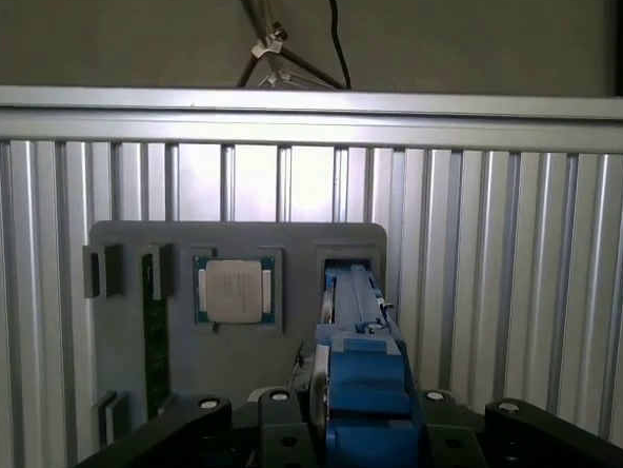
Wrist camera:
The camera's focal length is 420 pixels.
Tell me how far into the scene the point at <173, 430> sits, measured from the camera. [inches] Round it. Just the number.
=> 4
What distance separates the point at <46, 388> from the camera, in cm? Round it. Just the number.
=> 30
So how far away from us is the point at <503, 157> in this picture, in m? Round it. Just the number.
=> 0.29
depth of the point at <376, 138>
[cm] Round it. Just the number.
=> 29
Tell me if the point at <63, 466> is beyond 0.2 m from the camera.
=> yes
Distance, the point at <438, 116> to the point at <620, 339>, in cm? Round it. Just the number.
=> 21
